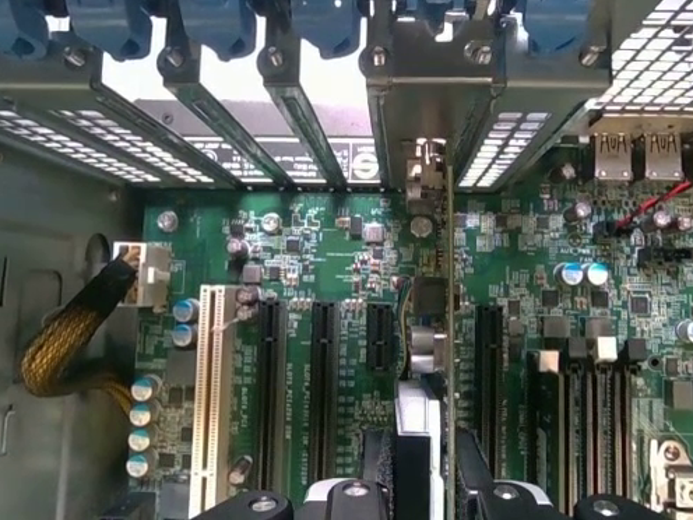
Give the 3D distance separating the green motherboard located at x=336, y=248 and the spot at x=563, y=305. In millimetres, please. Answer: 90
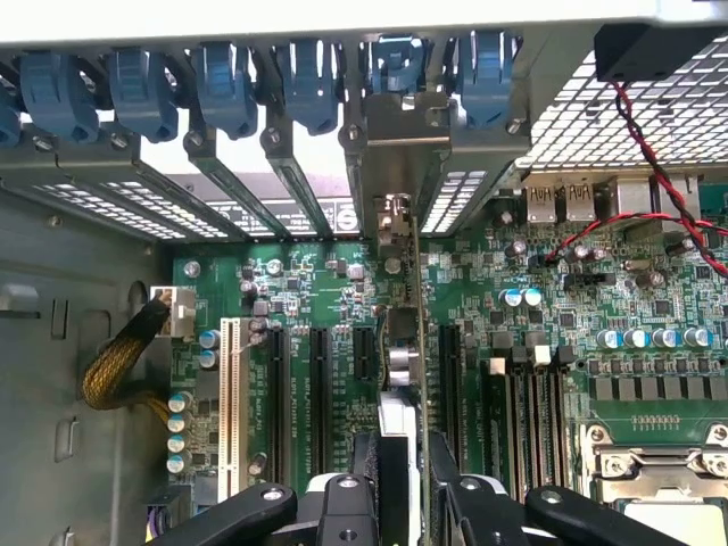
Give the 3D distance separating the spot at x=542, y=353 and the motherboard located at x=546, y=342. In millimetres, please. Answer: 18
